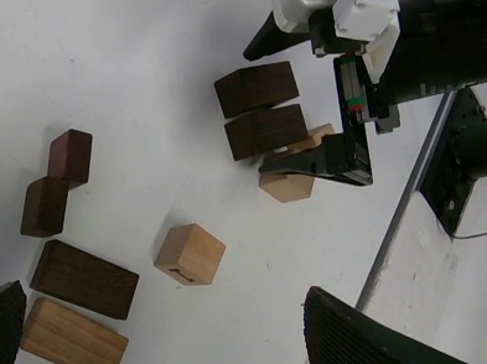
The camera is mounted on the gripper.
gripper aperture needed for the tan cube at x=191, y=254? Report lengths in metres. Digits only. 0.040
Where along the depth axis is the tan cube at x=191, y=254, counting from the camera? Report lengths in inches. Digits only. 12.1
